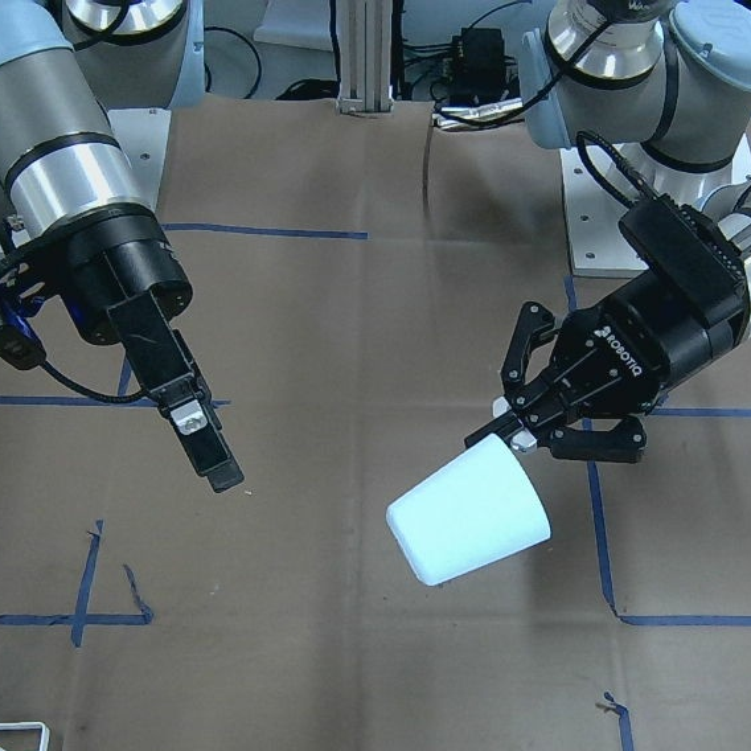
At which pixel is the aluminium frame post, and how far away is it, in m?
(365, 24), 1.090 m
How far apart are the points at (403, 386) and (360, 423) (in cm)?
6.8
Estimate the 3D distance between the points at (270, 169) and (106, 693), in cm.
66.8
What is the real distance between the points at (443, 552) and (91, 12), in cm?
67.3
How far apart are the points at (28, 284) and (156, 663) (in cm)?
38.3
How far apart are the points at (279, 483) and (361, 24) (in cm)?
57.3
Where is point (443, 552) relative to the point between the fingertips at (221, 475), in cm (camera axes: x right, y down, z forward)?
13.8, 4.6, -1.9
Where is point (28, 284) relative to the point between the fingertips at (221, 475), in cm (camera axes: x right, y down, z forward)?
-11.8, -11.8, -0.6
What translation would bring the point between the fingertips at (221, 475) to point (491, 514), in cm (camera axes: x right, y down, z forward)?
16.7, 2.4, -2.0
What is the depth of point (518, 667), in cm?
83.7
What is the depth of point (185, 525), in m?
0.897
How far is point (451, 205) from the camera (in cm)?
111.7
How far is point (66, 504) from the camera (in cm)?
89.9
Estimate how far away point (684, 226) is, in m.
0.523
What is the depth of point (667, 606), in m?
0.871
